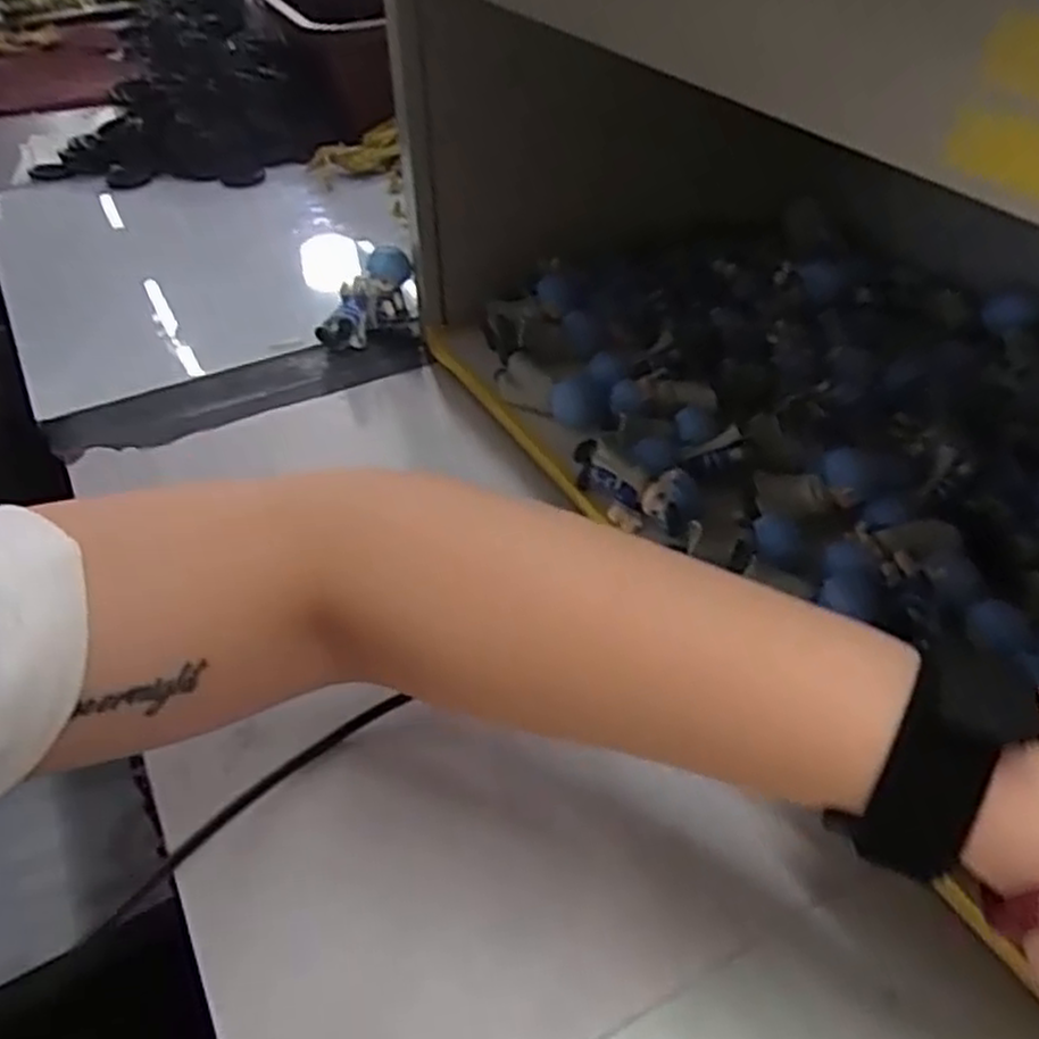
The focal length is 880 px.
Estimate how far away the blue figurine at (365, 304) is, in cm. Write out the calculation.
Opposite edges: (406, 253), (330, 350)
Actual size ≈ 7.8 cm
Size in pixels = √((406 − 330)² + (350 − 253)²) = 123 px
Distance from the camera = focal length × actual size / size in pixels = 880 × 7.8 / 123 = 55.8 cm
